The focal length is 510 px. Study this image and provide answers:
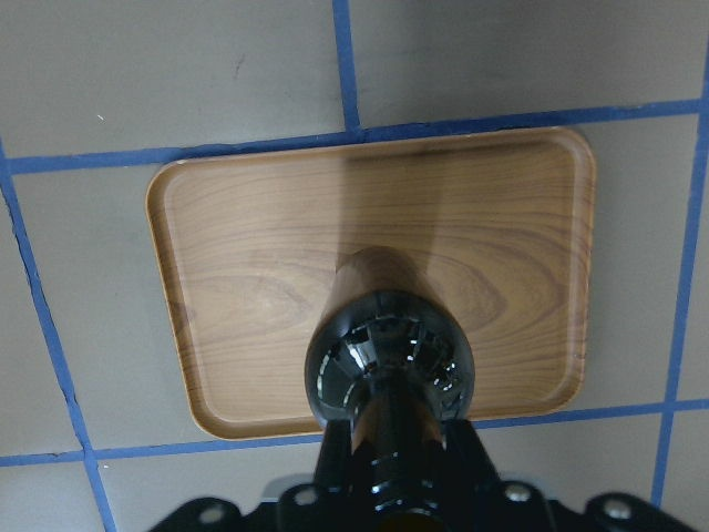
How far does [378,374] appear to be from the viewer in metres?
0.188

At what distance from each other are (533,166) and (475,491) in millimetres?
283

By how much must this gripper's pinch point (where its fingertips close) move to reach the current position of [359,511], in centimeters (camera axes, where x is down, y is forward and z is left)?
(-0.1, -4.2, 1.2)

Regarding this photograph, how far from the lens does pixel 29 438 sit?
42.3 centimetres

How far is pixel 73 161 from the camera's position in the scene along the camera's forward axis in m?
0.352

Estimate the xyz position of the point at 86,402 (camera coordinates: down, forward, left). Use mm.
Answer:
(111, 413, 220)

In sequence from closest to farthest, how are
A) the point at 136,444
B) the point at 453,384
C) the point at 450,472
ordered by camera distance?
the point at 450,472
the point at 453,384
the point at 136,444

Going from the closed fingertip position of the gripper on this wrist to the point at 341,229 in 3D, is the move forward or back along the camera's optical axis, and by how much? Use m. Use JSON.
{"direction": "forward", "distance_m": 0.210}

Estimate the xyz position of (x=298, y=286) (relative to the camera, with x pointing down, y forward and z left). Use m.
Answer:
(0.016, 0.384, 0.046)

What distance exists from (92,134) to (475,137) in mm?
261

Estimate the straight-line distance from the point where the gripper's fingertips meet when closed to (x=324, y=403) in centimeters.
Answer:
4.9

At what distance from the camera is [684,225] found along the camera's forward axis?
377 millimetres

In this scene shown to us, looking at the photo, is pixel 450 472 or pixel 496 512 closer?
pixel 496 512

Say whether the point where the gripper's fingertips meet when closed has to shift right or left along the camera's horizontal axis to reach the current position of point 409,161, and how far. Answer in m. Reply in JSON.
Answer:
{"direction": "right", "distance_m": 0.023}

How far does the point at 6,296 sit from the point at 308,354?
296 mm

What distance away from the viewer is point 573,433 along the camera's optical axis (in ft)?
1.422

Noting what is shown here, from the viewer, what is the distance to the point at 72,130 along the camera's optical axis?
1.133 ft

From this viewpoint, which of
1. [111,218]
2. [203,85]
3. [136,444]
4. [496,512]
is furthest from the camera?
[136,444]

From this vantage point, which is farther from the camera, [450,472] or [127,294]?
[127,294]

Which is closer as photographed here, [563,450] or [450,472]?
[450,472]

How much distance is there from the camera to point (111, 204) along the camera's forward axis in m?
0.362

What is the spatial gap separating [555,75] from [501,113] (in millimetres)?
42

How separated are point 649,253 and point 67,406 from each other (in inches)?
18.55

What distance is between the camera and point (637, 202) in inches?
14.57

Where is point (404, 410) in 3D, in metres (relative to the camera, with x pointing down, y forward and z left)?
(0.045, 0.157, -0.014)

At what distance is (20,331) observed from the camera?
0.392 meters

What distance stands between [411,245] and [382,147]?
7.3 centimetres
